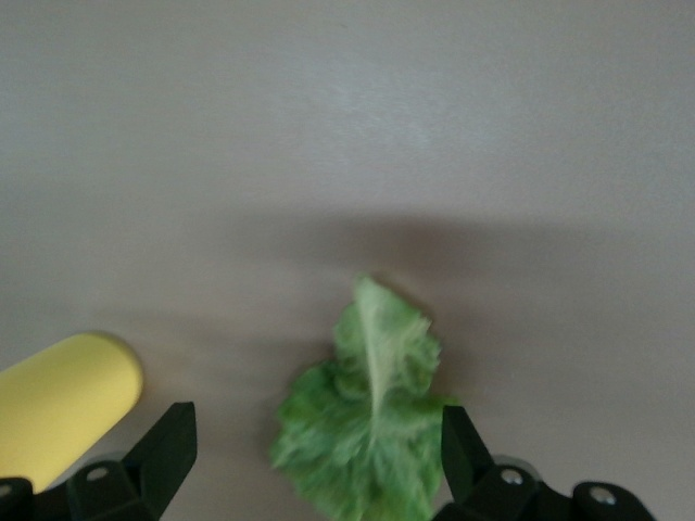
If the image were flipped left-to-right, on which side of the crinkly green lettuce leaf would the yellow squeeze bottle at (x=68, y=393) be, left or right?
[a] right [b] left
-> a
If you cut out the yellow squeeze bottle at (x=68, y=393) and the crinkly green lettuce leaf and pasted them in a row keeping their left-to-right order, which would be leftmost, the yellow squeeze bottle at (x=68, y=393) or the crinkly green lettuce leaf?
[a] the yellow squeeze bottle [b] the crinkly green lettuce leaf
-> a
